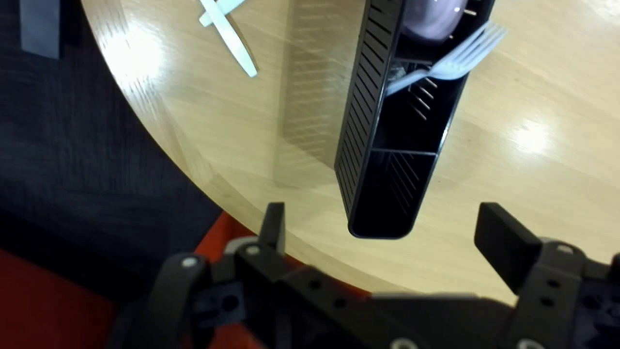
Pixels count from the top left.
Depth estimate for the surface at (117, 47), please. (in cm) ~31.7 cm.
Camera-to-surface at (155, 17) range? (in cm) ~31.0 cm.
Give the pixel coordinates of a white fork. (450, 63)
